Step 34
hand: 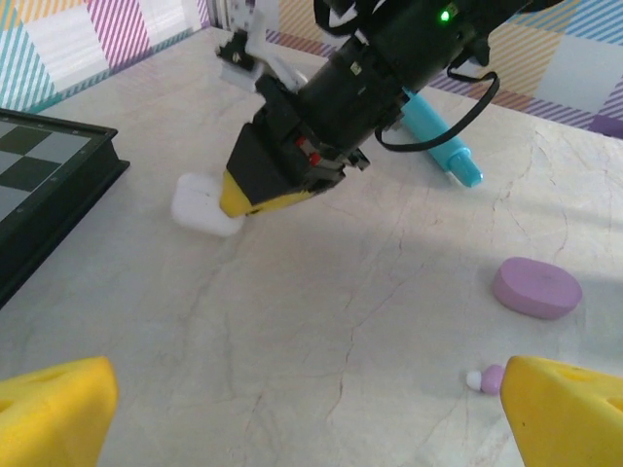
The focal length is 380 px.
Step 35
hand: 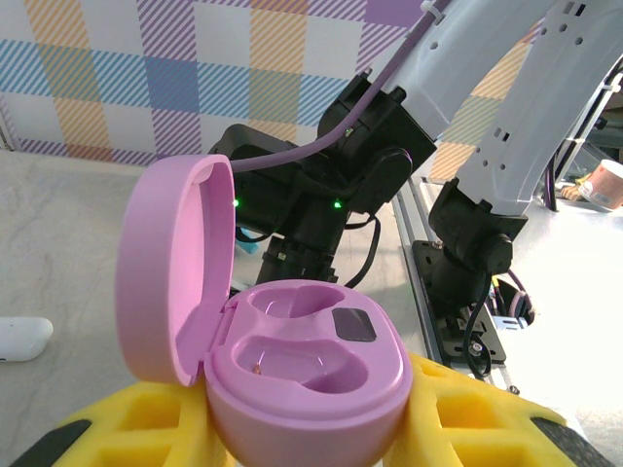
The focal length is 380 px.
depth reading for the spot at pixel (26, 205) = 54.0 centimeters
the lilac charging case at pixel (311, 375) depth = 7.3 centimeters
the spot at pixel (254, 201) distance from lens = 26.8 centimeters
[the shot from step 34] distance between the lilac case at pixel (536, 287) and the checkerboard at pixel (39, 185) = 40.8 centimeters
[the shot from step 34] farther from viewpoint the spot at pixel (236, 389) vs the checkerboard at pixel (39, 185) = The checkerboard at pixel (39, 185)
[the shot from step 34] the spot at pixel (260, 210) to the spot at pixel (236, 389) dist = 12.9 centimeters
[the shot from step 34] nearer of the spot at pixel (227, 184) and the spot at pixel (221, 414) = The spot at pixel (221, 414)
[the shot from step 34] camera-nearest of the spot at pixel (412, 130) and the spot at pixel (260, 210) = The spot at pixel (260, 210)
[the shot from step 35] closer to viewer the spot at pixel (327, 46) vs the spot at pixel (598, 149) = The spot at pixel (327, 46)
